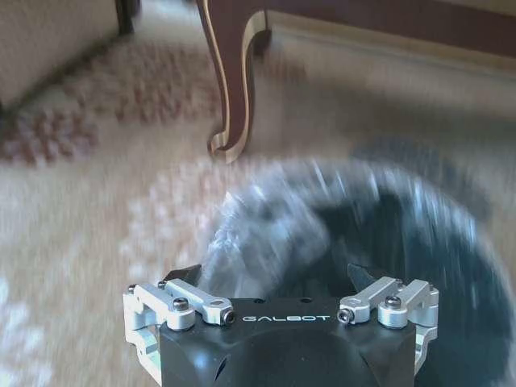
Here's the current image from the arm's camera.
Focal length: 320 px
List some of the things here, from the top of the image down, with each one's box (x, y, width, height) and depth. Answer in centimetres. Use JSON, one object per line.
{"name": "brown wooden table", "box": [198, 0, 318, 162], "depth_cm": 56.1}
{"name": "beige sofa", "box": [0, 0, 127, 109], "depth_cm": 74.3}

